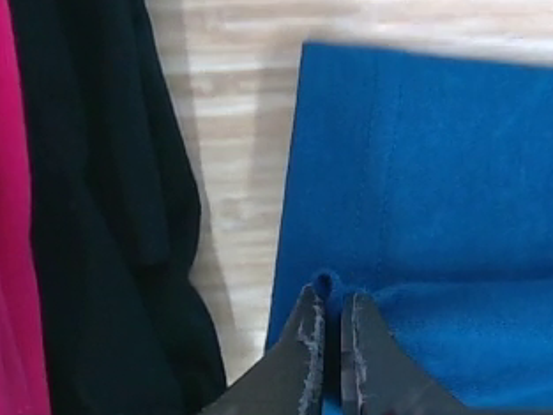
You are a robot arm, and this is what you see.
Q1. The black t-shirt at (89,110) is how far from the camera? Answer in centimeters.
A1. 15.6 cm.

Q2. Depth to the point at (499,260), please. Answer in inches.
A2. 7.3 in.

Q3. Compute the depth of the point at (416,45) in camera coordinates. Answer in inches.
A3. 7.0 in.

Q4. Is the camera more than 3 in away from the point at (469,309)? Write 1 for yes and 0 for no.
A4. 1

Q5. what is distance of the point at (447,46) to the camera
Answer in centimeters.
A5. 17.8 cm.

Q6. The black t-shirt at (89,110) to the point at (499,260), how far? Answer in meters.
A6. 0.111 m.

